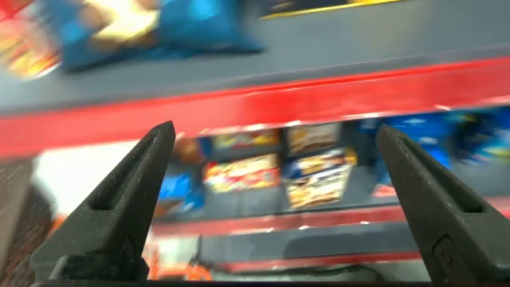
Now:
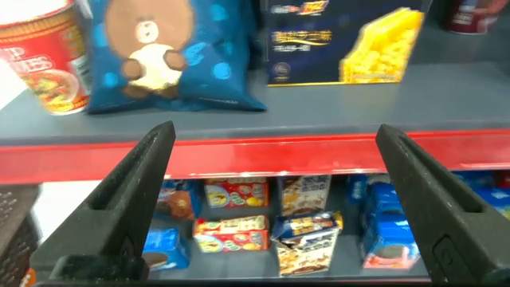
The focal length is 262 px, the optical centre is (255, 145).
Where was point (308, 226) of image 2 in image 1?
[319, 164]
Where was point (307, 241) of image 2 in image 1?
[318, 178]
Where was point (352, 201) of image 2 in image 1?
[361, 130]
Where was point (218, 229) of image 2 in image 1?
[230, 170]
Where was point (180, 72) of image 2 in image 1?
[156, 13]
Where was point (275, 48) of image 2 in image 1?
out of view
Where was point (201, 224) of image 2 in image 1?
[212, 167]
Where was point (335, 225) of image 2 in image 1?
[346, 162]
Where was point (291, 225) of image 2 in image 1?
[301, 164]
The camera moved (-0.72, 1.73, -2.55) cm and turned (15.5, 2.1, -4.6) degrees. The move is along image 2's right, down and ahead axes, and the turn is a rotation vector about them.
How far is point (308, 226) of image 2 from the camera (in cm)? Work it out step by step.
Match in image 1: (319, 164)
Lens distortion: small
Without the rotation = (319, 164) rotated by (-15.5, -2.1, 4.6) degrees = (308, 243)
Parallax in y = 243 - 226 = 17 px
Pixels from centre = 243 - 145 = 98 px
Depth = (focal length · move down - pixels from centre · move ahead) / parallax = (262 · 1.73 - 98 · (-2.55)) / 17 = (453.26 - (-249.9)) / 17 = 703.16 / 17 = 41.4 cm
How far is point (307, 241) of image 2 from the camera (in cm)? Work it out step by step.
Match in image 1: (318, 178)
Lens distortion: small
Without the rotation = (318, 178) rotated by (-15.5, -2.1, 4.6) degrees = (306, 259)
Parallax in y = 259 - 241 = 18 px
Pixels from centre = 259 - 145 = 114 px
Depth = (focal length · move down - pixels from centre · move ahead) / parallax = (262 · 1.73 - 114 · (-2.55)) / 18 = (453.26 - (-290.7)) / 18 = 743.96 / 18 = 41.3 cm
